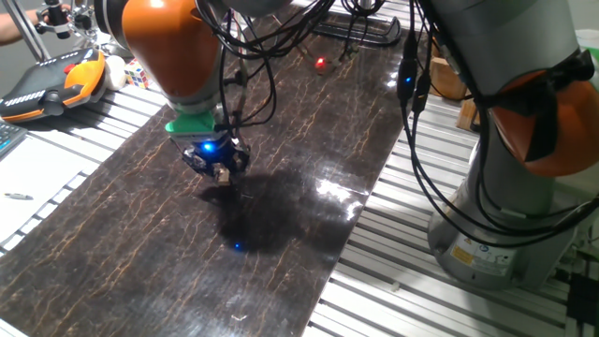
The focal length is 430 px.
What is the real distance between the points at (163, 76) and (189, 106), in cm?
7.4
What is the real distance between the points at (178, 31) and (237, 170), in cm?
37.3
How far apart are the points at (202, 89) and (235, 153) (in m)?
0.20
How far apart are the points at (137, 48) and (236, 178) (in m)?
0.38
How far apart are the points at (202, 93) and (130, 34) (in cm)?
13.7
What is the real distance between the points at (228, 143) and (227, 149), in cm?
2.0
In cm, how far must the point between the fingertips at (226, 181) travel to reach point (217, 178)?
2.1
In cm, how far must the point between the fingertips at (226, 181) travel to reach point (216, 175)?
2.7
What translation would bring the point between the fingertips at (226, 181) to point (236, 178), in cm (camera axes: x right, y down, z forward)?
2.3, -0.7, -2.1
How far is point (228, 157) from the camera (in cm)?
85.4
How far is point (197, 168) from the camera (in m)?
0.88
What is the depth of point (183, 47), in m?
0.59
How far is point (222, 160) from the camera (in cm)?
84.8
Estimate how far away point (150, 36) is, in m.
0.57
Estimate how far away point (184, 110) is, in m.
0.70
